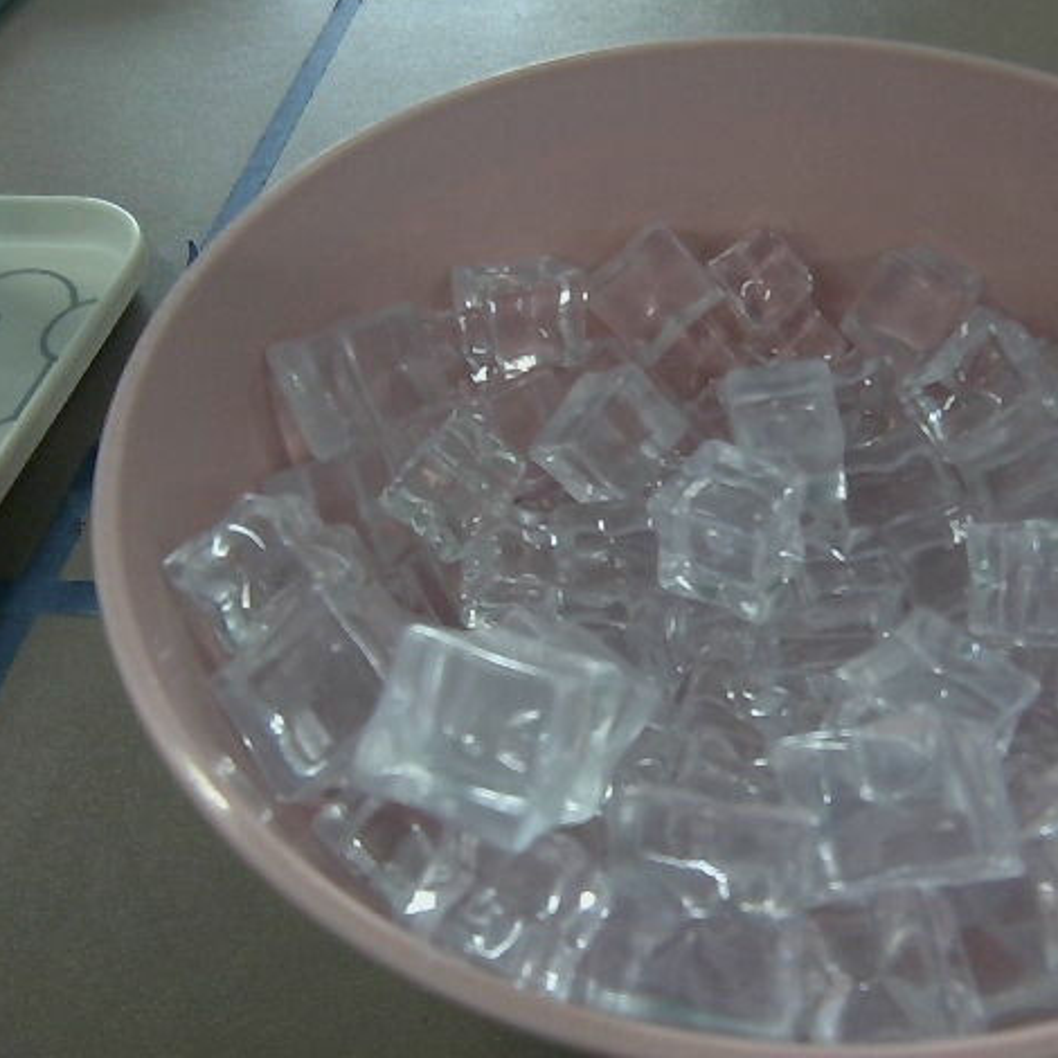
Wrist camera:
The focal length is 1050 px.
How far is the ice located at (x=730, y=512) from me, looking through this camera? Answer: Depth: 191 mm.
Looking at the ice located at (x=730, y=512), how wide is it? Answer: 30 mm, roughly.
